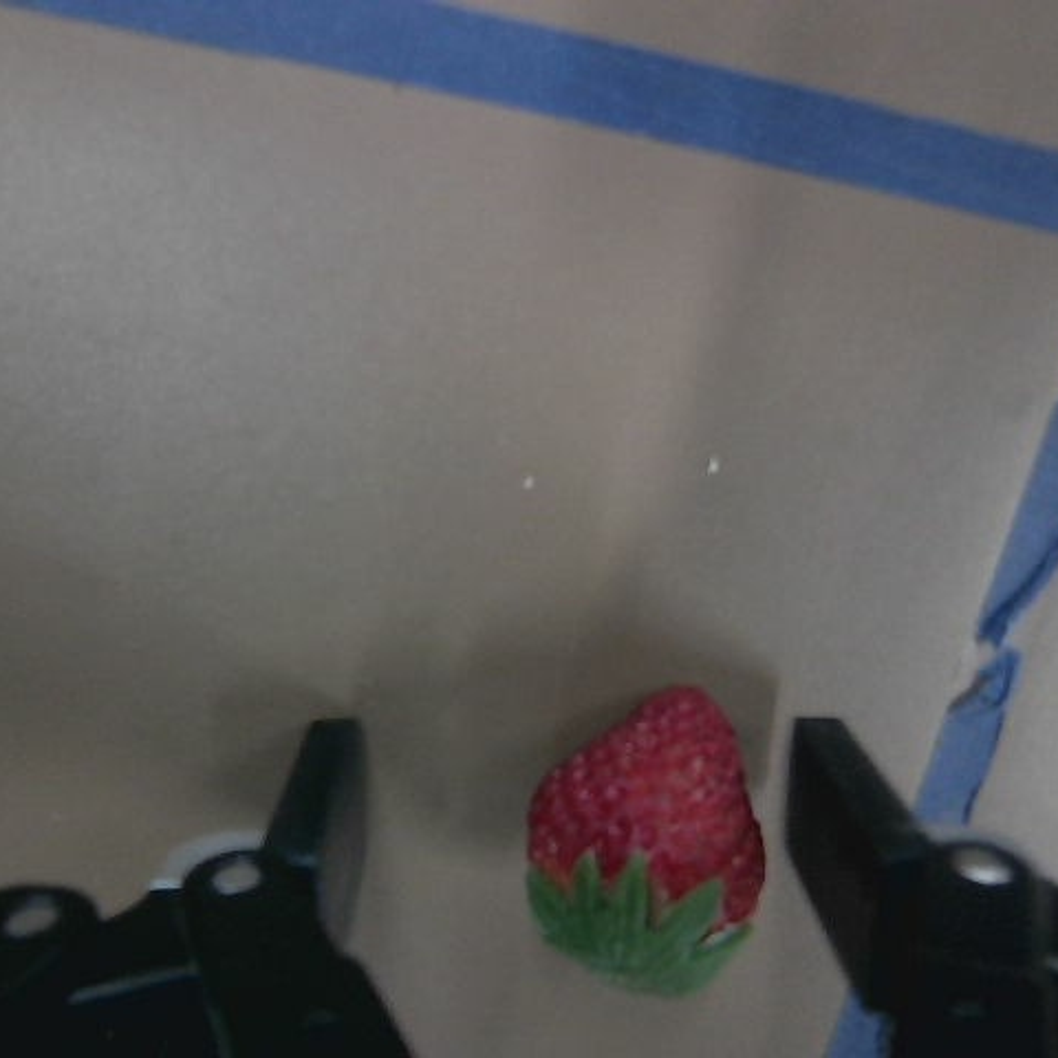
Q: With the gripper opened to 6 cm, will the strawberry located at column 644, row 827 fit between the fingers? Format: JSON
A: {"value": true}
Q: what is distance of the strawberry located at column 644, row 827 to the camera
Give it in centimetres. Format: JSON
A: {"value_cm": 13.8}
